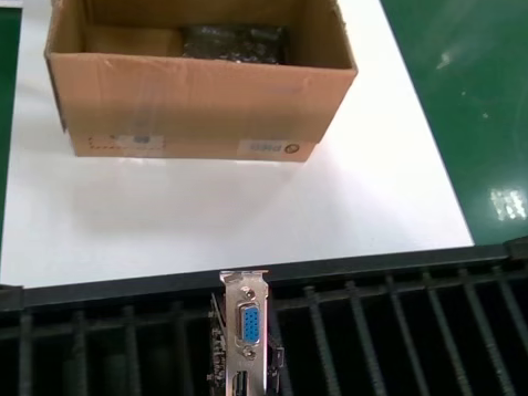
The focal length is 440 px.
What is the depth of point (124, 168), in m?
0.53
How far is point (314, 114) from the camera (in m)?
0.49
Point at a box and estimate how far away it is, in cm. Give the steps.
Location: (134, 99)
Edge pixels: (49, 66), (354, 66)
Apparent size = 354 - 49 = 305 px
Actual size ~ 29.8 cm
Depth = focal length * actual size / apparent size = 440 * 29.8 / 305 = 43.0 cm
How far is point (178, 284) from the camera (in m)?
0.35
